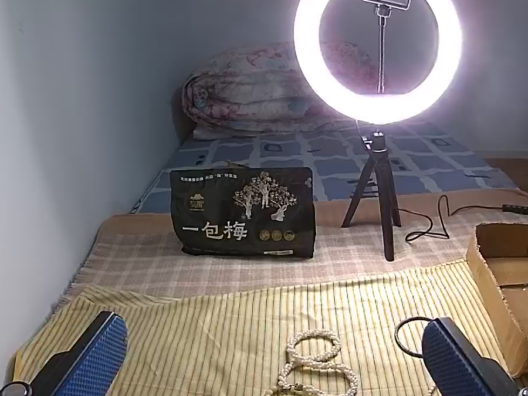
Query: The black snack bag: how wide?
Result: 14.5 cm
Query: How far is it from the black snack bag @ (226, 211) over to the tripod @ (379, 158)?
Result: 26.1 cm
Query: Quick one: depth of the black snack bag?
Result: 58.4 cm
